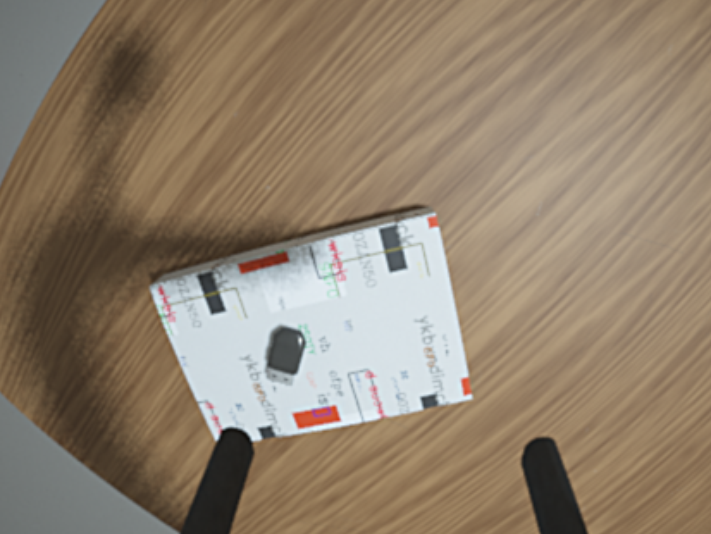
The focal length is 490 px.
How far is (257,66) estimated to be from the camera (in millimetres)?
273

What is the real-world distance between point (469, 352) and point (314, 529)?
21.2cm

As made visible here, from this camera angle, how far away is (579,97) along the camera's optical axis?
26.8cm

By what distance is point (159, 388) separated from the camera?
13.48 inches

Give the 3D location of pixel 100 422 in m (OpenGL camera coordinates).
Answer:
(-0.216, -0.127, -0.357)

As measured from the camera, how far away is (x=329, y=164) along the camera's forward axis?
289 mm

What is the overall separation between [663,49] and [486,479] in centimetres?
34.6

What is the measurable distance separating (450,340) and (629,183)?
15.8 cm

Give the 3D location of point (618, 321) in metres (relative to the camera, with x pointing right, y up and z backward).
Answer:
(0.187, -0.037, -0.309)

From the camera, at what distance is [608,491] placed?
357mm

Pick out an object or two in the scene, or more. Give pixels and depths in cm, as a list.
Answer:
- book (345, 317): 29.2 cm
- plug (286, 355): 29.1 cm

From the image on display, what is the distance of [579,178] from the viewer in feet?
0.927

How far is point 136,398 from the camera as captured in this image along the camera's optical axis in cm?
34.7

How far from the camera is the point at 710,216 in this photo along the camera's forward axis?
282mm

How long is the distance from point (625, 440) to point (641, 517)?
0.375 feet
